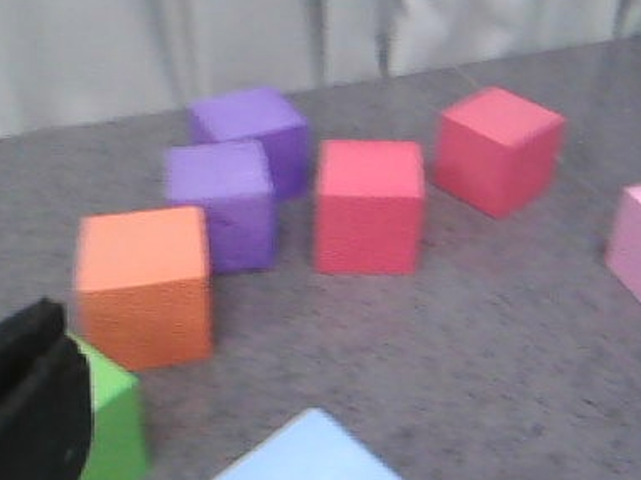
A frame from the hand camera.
- How far is the big orange cube @ (x=142, y=258) from where the picture was taken in inches? Round it.
- 16 in
- Tell me if the big orange cube @ (x=142, y=258) would slide into a 1 in opening without touching the sides. Answer yes or no.
- no
